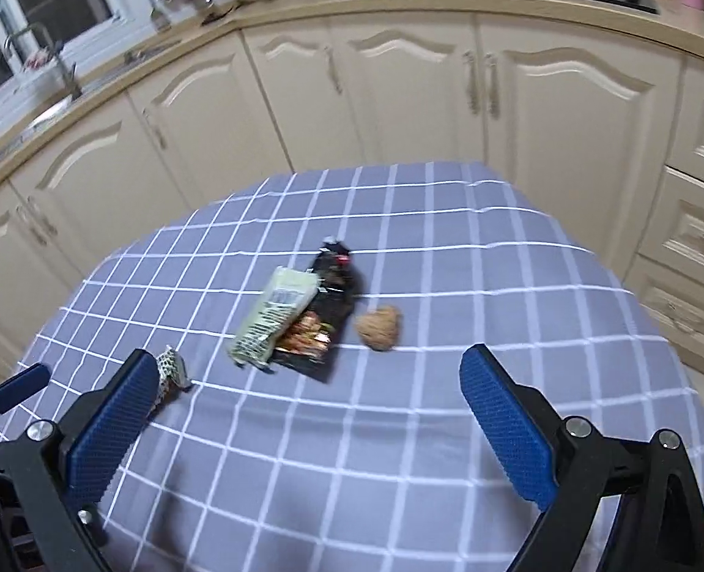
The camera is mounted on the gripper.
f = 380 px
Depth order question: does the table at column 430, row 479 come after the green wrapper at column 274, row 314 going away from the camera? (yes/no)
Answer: no
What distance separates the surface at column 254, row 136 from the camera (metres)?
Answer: Close to 1.211 metres.
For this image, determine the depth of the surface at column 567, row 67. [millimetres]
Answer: I'd estimate 502 millimetres.
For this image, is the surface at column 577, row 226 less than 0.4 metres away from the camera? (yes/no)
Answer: no
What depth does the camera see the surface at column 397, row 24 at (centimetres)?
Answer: Depth: 66.5 centimetres.
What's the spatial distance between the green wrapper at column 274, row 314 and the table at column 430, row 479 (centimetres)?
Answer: Just about 14.0 centimetres.
